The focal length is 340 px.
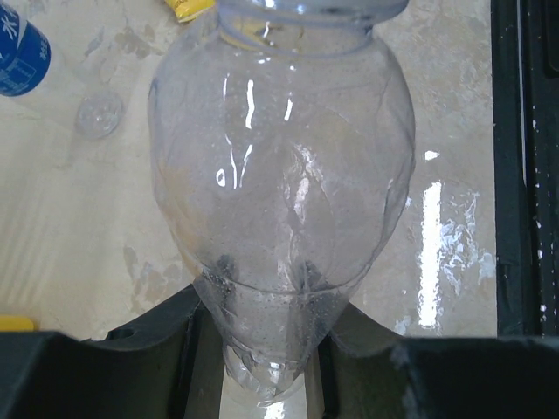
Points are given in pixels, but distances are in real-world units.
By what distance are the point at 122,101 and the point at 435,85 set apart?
0.33 m

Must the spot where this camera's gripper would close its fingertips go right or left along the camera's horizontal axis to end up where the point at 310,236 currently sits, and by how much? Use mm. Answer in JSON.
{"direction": "right", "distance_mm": 28}

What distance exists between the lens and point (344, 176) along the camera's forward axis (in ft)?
0.95

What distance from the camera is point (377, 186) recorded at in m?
0.29

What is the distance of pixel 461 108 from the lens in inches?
12.25

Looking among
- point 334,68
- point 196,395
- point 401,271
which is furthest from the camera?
point 334,68

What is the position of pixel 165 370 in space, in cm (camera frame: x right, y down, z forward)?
(-2.2, 3.0, 6.3)

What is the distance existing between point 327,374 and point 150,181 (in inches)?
12.60

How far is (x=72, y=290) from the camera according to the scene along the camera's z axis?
0.34m

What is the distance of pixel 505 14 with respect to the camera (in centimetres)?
32.7

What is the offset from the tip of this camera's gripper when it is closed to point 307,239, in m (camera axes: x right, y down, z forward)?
(0.026, -0.003, 0.116)

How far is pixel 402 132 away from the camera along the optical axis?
0.31m

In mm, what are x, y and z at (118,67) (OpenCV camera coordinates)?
(-195, -170, 395)

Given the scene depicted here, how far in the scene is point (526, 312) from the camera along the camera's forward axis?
0.860ft

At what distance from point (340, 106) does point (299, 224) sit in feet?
0.42

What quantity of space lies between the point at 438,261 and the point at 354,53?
214 mm

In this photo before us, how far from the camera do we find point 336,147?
0.30 meters

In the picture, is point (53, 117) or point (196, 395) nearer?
point (196, 395)

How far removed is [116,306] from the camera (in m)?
0.32

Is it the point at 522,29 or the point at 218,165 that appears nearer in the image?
the point at 218,165

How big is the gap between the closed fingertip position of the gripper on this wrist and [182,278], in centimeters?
19.5

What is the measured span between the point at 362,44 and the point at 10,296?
17.44 inches

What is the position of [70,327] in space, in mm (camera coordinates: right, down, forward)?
(-209, 112, 327)

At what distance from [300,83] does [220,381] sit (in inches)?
11.10

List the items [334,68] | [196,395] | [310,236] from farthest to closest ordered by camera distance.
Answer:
[334,68] > [310,236] > [196,395]

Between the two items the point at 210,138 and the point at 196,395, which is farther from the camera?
the point at 210,138

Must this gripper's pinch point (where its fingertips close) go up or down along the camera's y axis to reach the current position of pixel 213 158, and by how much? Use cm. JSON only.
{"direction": "up", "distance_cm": 7.1}
